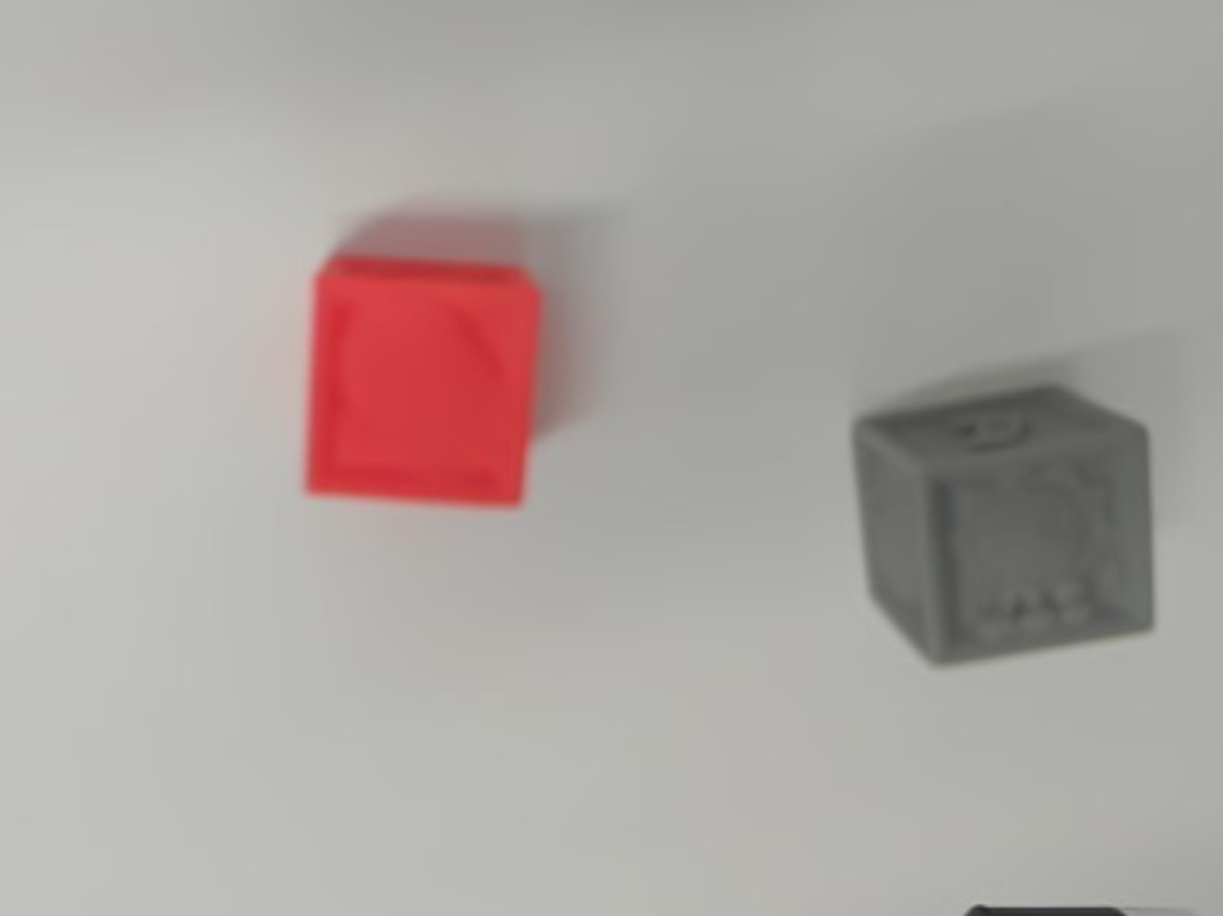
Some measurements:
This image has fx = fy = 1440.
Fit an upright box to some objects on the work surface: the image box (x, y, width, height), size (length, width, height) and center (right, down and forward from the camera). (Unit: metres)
gray cube: [856, 390, 299, 273], [0.059, 0.056, 0.051], [0.098, 0.016, 0.400] m

